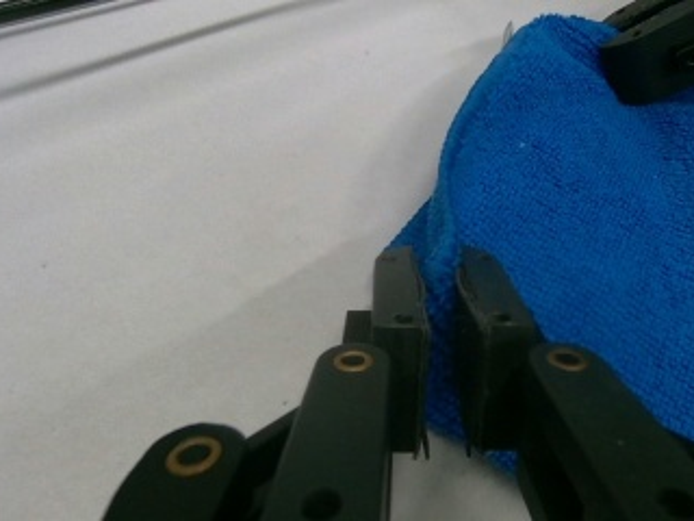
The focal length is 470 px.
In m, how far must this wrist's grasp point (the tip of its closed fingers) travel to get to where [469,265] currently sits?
0.026

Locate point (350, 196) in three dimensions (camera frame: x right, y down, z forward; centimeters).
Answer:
(0.1, -1.7, 12.8)

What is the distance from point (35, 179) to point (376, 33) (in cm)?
11.0

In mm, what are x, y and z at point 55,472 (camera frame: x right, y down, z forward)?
(-54, 39, 91)

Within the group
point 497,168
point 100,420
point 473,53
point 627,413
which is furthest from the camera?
point 473,53

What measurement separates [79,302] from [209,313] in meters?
0.027

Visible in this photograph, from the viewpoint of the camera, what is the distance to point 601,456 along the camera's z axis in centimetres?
5.0

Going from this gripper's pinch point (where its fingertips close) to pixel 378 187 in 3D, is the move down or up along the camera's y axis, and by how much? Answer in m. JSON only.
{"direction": "up", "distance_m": 0.028}

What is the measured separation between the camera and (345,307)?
114 mm

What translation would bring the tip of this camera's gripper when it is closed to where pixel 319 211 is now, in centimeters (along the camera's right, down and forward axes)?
(-2.6, -2.0, 1.2)

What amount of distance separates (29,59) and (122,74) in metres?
0.023

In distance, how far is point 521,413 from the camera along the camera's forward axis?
0.231 ft

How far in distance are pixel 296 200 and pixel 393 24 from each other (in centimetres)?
8.2

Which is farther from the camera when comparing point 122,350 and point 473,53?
point 473,53

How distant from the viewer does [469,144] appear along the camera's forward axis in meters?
0.120

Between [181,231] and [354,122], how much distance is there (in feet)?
0.193

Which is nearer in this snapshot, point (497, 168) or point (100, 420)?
point (100, 420)

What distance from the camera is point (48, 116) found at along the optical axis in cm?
12.6

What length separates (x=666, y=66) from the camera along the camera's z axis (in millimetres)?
136

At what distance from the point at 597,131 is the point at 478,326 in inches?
3.60

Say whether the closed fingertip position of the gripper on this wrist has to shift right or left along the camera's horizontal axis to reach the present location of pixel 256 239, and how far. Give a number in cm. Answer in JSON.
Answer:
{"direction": "left", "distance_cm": 4.1}

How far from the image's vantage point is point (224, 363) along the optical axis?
0.341 feet

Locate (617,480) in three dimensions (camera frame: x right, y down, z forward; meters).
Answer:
(0.028, 0.023, 0.047)

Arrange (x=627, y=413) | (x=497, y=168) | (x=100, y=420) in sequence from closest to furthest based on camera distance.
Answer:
(x=627, y=413)
(x=100, y=420)
(x=497, y=168)

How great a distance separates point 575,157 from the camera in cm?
12.4

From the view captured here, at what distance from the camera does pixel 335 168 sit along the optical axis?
0.132m
